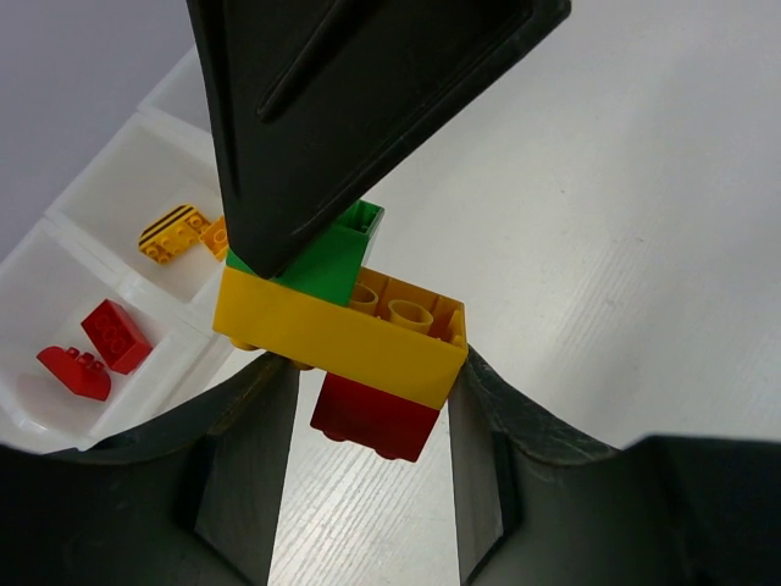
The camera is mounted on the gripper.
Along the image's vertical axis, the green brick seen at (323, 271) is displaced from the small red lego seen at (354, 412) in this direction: up.
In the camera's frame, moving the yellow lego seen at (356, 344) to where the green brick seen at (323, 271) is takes 0.3 inches left, 0.7 inches up and 0.2 inches back.
